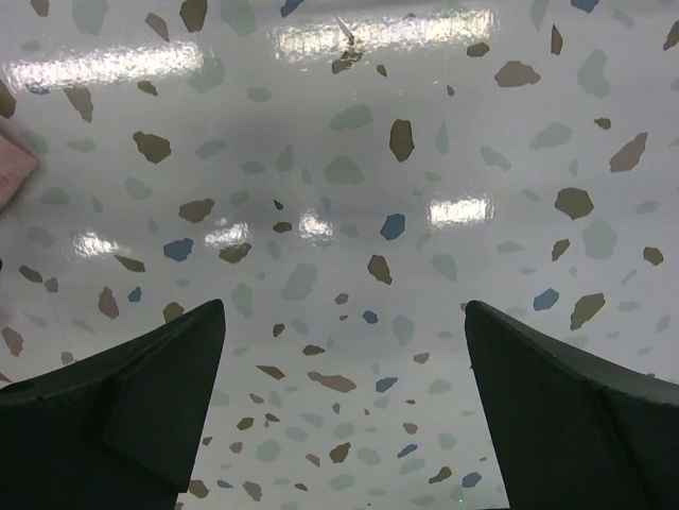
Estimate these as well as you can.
Q1. Distance between end-effector fingertips and the pink towel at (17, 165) in centimeters? No need to be exact. Say it as you would aloud.
A1. Nineteen centimetres

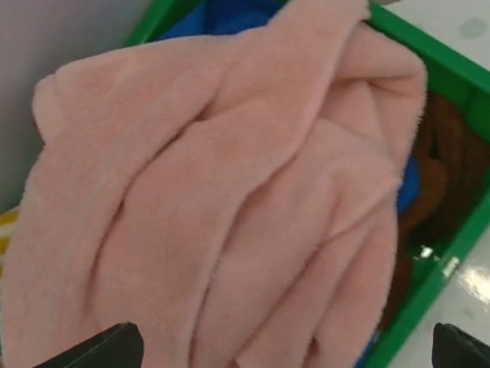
Q2. Distance between end-effector fingertips and the pink towel at (210, 198) in centimeters? No need to be exact. Say it as you would aloud.
A2. Nine centimetres

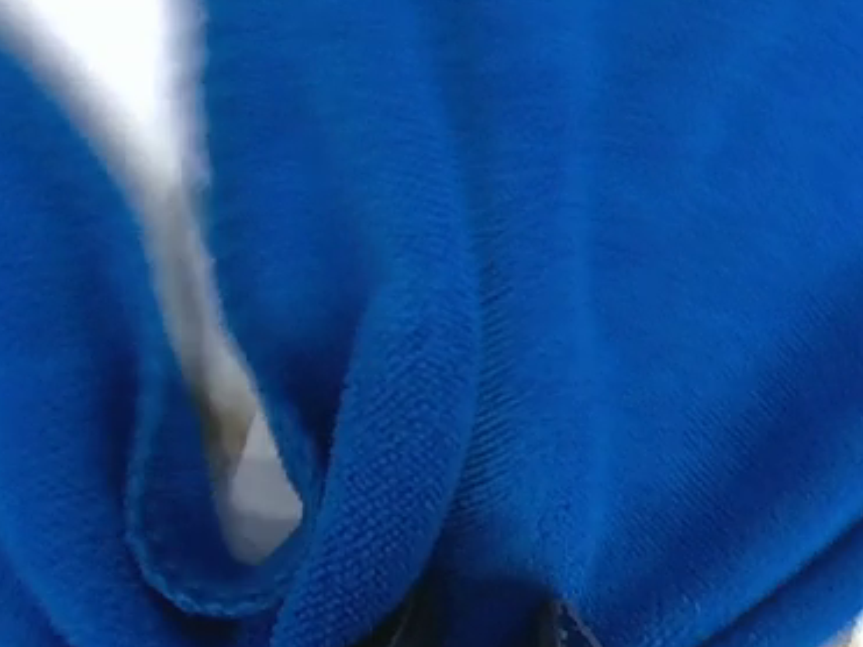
Q3. Distance between end-effector fingertips and the plain royal-blue soft cloth towel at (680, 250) in centimeters? No need to be exact. Say it as you would aloud.
A3. Six centimetres

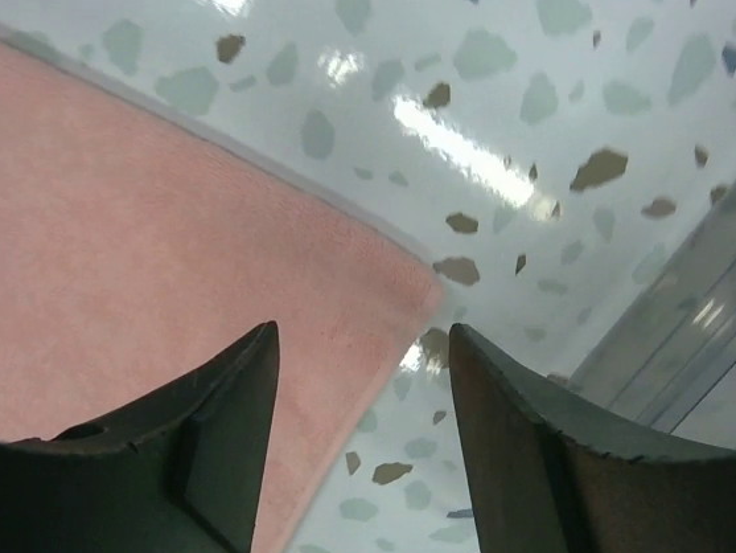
Q4. Distance between end-effector fingertips and the pink towel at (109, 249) in centimeters? No need to be exact. Say it as you would aloud.
A4. Thirteen centimetres

